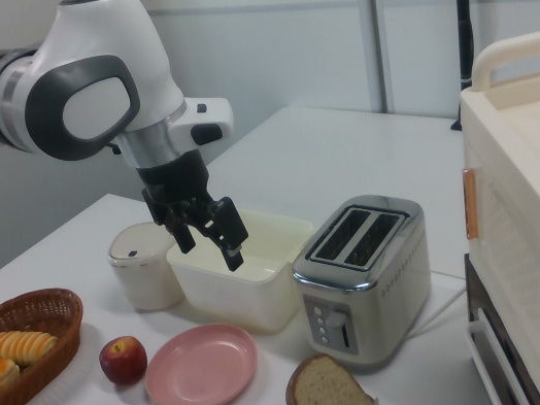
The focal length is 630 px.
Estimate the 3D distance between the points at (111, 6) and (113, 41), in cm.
3.2
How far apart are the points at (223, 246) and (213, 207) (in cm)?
5.8
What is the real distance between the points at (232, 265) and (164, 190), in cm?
13.1
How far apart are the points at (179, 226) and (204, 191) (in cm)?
10.9
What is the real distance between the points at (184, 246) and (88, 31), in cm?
32.8
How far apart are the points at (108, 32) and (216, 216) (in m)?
0.227
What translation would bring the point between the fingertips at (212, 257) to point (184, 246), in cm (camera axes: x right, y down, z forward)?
-3.8, -1.3, 2.0
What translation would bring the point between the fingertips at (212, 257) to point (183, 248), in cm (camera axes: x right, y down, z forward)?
-4.0, -1.0, 1.9
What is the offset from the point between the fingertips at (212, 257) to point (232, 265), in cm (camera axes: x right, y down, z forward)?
2.7, 0.8, -4.2
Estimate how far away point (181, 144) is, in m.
0.668
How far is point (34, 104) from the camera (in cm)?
55.5
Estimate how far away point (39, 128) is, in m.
0.562
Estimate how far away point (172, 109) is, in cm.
66.2
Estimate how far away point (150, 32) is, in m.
0.622
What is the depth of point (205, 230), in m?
0.736
